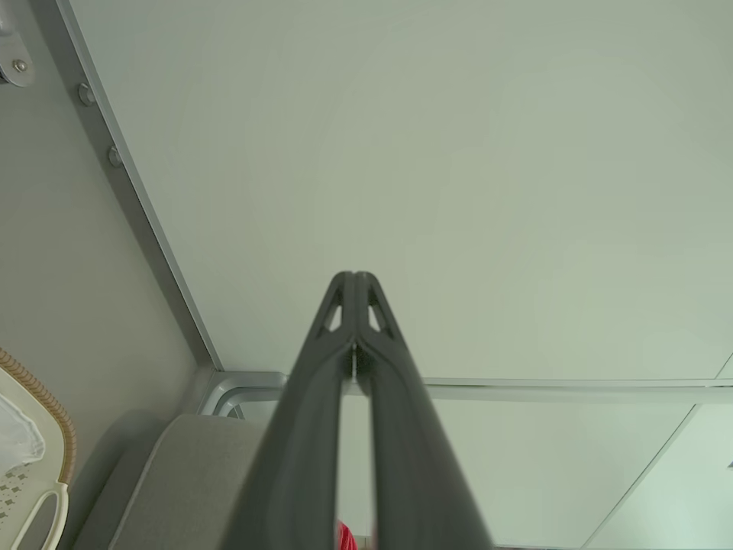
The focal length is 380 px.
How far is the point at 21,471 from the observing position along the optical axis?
14.79 inches

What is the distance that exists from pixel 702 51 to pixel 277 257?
0.673m

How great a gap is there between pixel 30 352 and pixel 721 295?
111.5cm

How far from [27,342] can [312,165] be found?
48.3cm

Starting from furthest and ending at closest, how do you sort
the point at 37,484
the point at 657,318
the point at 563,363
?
1. the point at 563,363
2. the point at 657,318
3. the point at 37,484

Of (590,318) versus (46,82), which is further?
(590,318)

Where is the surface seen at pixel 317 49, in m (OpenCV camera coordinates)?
(-0.064, -0.300, 0.479)

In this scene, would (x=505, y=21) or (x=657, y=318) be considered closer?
(x=505, y=21)

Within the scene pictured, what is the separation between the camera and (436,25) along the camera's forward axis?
1.493ft

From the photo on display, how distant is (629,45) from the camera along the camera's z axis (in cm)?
45.0

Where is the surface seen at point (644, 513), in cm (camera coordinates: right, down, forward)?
(85.5, 73.6, 117.1)

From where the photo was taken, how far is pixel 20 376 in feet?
1.103

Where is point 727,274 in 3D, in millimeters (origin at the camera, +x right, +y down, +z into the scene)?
(610, -1, 640)

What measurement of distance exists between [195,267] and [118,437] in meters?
0.342

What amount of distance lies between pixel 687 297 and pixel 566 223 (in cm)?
28.3

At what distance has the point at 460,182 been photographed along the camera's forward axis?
0.581m

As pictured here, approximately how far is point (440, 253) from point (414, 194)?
0.125 meters

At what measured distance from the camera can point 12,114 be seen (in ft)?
1.485

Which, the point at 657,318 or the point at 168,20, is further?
the point at 657,318

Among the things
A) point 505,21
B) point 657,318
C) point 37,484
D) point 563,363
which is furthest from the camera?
point 563,363

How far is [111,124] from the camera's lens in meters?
0.549

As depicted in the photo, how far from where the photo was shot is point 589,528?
129.3cm

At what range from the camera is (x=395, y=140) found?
1.800 feet
